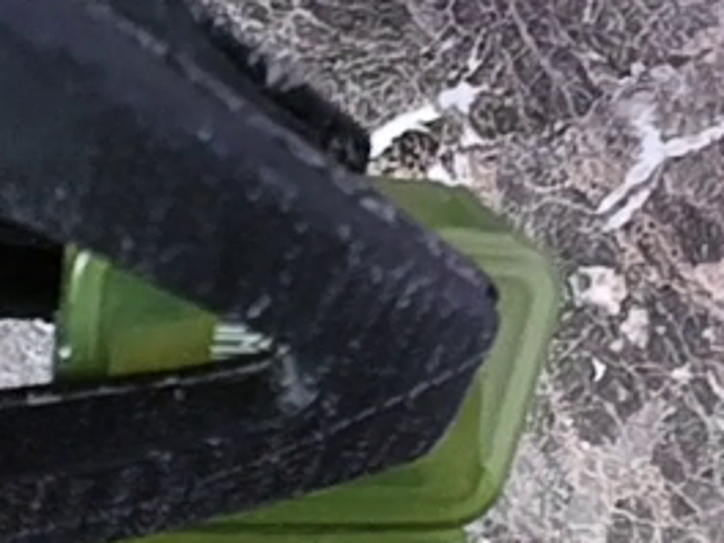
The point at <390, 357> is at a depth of 7 centimeters.
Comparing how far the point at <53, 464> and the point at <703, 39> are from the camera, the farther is the point at <703, 39>.
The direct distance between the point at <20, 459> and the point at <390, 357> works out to 3 centimeters.
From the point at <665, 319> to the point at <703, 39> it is 8 centimeters.
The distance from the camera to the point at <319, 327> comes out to 6 centimeters.
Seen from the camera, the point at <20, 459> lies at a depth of 6 centimeters.
